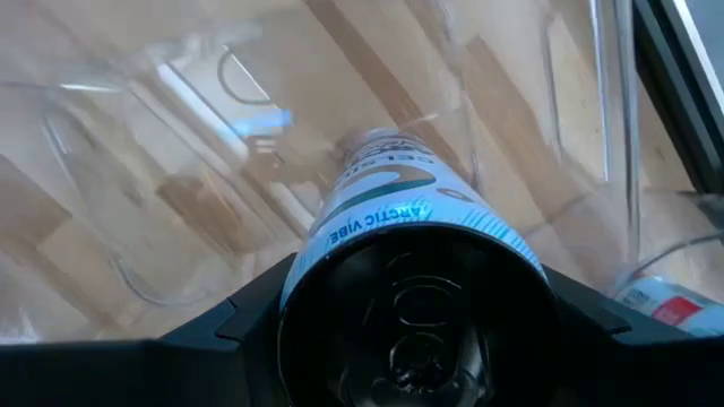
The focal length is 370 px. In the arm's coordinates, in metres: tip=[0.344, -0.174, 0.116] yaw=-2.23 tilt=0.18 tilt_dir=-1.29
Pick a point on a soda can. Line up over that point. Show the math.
Soda can: pixel (395, 221)
Spot straight below the gripper: (403, 265)
Offset right in the image ≈ -0.010 m
Offset up in the image ≈ 0.025 m
Image right, in the arm's axes = (cos(yaw), sin(yaw)) = (cos(-2.23), sin(-2.23)) = (-0.612, -0.790)
Image up, in the arm's axes = (-sin(yaw), cos(yaw)) = (0.790, -0.612)
Move = offset right * image right + offset up * image up = -0.010 * (-0.612, -0.790) + 0.025 * (0.790, -0.612) = (0.026, -0.007) m
Target = tip + move = (0.344, -0.174) + (0.026, -0.007) = (0.370, -0.181) m
Distance to move = sqrt(0.026^2 + (-0.007)^2) = 0.027 m
Already lined up (within 0.02 m)? 0.027 >= 0.02, so no
